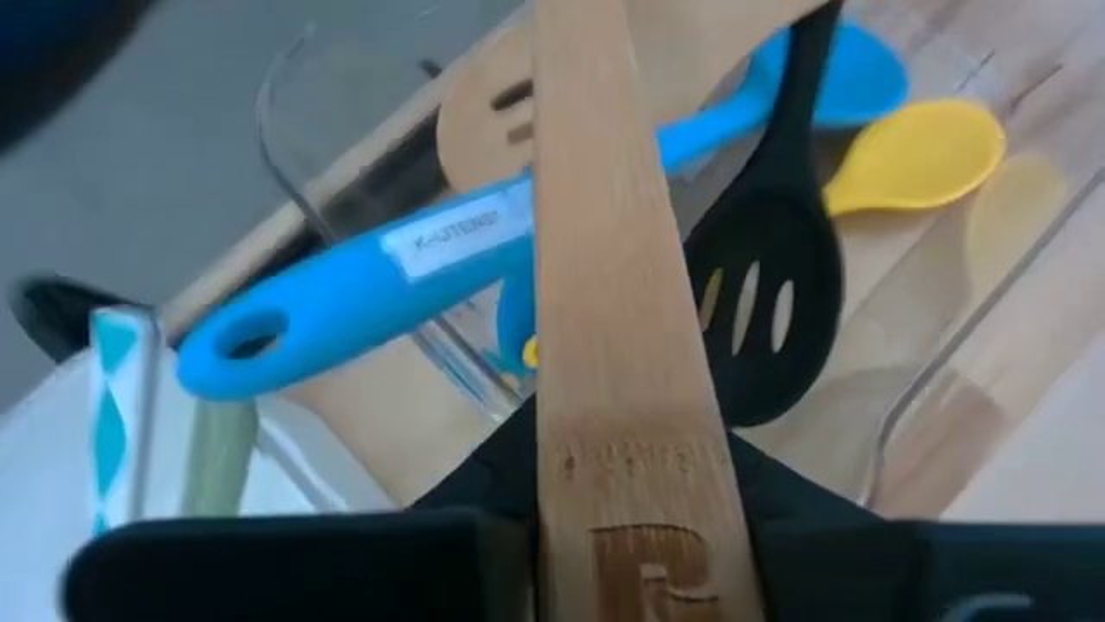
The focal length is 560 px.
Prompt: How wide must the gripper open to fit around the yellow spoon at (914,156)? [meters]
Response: 0.059m.

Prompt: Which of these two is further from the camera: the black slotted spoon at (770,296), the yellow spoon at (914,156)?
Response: The yellow spoon.

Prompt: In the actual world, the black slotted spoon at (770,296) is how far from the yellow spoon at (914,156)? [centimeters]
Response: 9.8cm.

